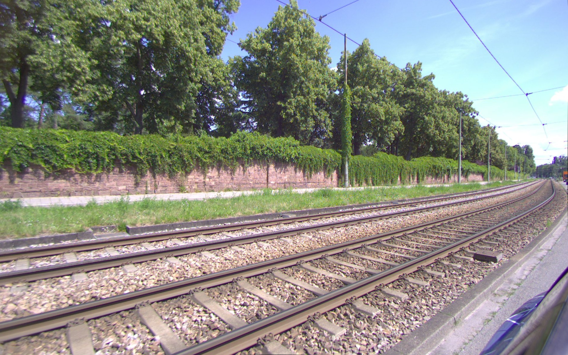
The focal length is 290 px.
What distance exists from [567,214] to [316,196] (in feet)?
30.3

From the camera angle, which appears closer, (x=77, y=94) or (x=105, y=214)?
(x=105, y=214)

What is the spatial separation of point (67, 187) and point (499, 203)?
21.6 meters

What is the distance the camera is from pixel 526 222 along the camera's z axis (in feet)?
30.4

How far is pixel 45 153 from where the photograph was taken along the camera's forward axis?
12.0m

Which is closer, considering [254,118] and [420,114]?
[254,118]

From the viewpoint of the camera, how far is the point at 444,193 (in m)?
20.2

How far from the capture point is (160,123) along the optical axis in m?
17.2

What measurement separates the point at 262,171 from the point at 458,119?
139ft

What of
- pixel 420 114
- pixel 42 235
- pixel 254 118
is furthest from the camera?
pixel 420 114

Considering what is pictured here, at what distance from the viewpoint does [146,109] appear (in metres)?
18.6

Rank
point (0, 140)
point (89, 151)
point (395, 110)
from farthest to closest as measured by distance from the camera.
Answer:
point (395, 110), point (89, 151), point (0, 140)

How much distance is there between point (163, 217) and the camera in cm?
777

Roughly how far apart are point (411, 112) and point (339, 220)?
3611 centimetres

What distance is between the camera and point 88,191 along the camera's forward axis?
13.1 metres

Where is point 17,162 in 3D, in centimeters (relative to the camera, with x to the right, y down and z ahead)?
(-1018, -42, 1138)

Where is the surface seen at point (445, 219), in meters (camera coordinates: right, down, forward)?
(5.42, 1.43, 9.61)

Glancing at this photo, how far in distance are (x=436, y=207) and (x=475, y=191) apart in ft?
55.3

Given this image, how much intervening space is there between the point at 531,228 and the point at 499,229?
3.30 ft

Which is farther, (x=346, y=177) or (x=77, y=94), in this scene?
(x=346, y=177)

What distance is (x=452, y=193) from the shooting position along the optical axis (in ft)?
70.2

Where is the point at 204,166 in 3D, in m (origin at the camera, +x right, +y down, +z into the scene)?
(-4.25, -0.40, 16.59)

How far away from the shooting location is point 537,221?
31.3 ft
